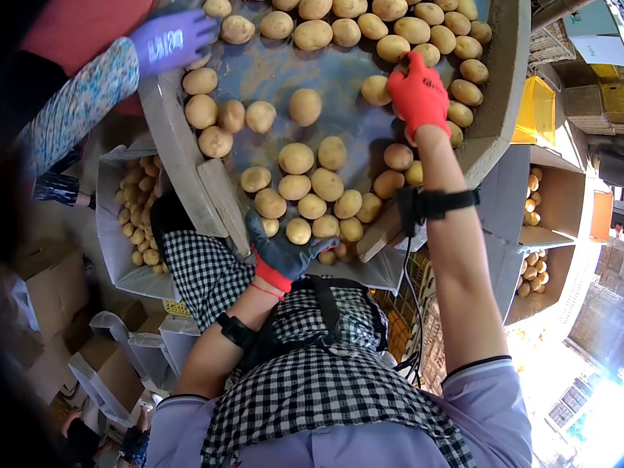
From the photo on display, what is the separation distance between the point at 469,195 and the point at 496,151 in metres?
0.153

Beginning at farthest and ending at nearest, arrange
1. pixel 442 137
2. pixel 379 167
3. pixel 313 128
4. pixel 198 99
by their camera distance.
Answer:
pixel 379 167, pixel 313 128, pixel 198 99, pixel 442 137

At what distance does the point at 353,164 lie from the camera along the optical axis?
0.418 metres

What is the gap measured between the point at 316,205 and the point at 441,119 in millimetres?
251

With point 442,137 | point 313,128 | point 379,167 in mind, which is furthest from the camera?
point 379,167

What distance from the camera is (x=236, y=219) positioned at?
37.6 centimetres

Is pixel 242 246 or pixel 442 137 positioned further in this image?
pixel 242 246

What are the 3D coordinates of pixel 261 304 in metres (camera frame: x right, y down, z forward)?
(-0.082, 0.113, 0.369)

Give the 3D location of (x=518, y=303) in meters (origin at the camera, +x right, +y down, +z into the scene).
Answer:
(0.672, 0.243, 0.544)

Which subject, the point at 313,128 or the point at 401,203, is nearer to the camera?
the point at 401,203

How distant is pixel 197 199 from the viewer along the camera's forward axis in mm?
306

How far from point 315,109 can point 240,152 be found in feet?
0.514

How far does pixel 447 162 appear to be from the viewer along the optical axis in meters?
0.242

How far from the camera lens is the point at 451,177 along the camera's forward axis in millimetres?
243

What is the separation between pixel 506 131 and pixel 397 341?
37.71 inches

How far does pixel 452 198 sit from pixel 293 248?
0.913 ft

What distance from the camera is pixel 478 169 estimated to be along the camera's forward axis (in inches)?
12.17

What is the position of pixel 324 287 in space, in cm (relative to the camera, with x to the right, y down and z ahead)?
(2.2, 10.5, 45.9)

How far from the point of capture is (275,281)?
0.384m

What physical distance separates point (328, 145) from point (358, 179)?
0.101 metres

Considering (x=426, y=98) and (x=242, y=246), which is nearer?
(x=426, y=98)

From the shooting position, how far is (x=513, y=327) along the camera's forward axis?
0.468 metres

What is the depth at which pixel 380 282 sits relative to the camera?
644mm
